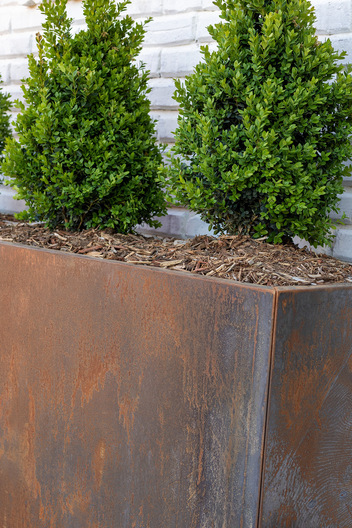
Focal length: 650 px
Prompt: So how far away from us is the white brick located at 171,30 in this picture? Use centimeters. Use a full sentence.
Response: Measured from the camera, the white brick located at 171,30 is 191.7 centimeters away.

